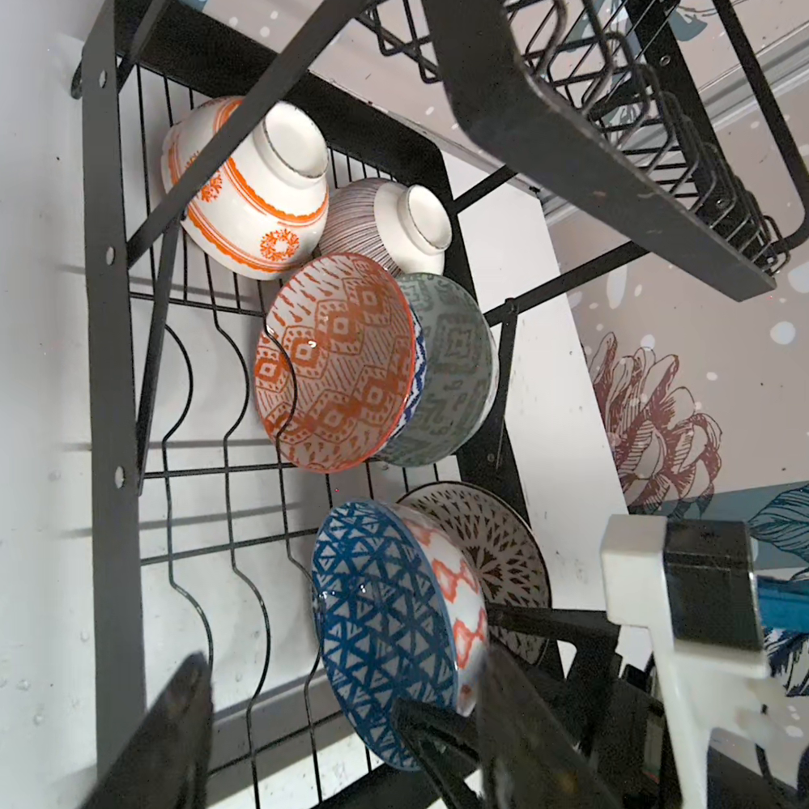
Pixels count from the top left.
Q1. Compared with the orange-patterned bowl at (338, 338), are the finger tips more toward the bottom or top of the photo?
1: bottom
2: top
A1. 1

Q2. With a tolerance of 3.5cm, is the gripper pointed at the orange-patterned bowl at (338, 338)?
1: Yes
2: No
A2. 2

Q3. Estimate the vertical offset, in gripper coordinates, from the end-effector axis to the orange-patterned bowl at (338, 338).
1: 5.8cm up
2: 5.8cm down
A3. 2

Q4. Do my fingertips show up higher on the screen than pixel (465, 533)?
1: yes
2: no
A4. 2

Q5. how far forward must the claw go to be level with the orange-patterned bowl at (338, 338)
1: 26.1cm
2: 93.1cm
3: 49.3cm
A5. 1

